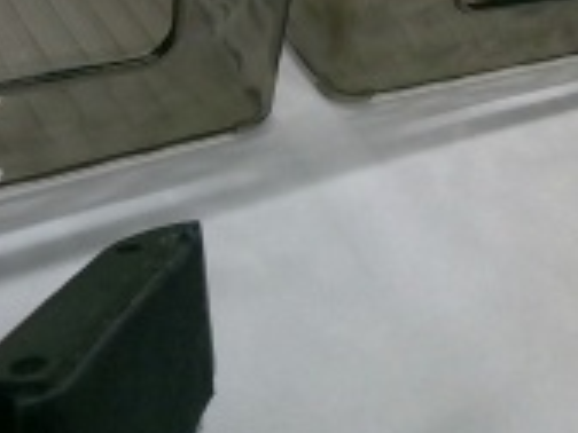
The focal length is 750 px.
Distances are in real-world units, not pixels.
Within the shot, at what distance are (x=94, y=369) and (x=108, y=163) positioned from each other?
0.137 metres

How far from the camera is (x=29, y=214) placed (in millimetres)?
187

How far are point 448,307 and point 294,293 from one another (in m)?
0.039

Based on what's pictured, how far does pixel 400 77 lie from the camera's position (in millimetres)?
234

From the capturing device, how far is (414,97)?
24.1 centimetres

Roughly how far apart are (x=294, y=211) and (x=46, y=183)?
0.060 metres

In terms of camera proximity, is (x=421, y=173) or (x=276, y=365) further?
(x=421, y=173)

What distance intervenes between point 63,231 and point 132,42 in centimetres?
7.1

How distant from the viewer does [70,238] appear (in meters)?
0.184

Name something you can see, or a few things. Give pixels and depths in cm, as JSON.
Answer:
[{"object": "bins", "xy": [15, 18], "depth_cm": 23.4}]

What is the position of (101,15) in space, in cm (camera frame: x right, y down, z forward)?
(-5.5, -6.1, 24.0)

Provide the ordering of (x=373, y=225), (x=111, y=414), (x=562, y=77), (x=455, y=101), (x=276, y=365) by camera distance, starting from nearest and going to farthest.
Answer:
(x=111, y=414) → (x=276, y=365) → (x=373, y=225) → (x=455, y=101) → (x=562, y=77)

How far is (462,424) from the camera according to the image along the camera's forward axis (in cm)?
16.2

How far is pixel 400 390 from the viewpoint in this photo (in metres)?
0.166

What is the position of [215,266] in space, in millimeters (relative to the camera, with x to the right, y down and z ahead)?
(-17, 12, 184)

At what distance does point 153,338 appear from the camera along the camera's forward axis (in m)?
0.080

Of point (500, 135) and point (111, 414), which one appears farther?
point (500, 135)

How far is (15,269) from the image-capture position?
17.6 centimetres
